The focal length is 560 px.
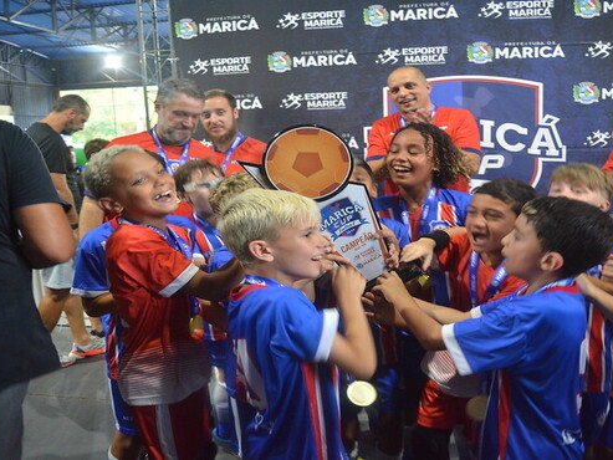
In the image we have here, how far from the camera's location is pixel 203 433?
2.19 meters

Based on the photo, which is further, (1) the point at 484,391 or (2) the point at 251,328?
(1) the point at 484,391

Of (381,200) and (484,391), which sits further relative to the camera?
(381,200)

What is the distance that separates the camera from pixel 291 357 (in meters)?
1.50

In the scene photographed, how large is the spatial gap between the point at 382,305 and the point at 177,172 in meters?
1.69

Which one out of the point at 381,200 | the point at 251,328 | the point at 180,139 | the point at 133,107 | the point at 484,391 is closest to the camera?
the point at 251,328

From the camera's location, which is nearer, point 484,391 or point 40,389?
point 484,391

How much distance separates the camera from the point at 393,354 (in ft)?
8.59

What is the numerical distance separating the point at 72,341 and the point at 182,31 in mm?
3138

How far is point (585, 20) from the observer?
491 centimetres

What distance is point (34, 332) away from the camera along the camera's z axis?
5.48 feet

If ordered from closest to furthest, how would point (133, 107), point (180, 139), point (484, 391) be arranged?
point (484, 391) → point (180, 139) → point (133, 107)

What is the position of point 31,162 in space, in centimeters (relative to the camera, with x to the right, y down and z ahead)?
(-77, -19, 162)

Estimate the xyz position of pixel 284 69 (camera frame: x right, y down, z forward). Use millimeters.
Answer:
(-217, -1585, 5538)

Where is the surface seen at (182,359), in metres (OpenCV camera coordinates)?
(-0.47, 0.49, 2.15)

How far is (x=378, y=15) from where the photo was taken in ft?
17.3

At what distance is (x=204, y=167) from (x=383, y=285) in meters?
1.58

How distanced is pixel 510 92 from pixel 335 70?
5.47ft

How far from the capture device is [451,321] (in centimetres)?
199

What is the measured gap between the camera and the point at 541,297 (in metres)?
1.56

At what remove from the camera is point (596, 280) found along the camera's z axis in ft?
6.27

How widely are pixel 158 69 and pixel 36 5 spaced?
13216 millimetres

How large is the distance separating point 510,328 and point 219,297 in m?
1.00
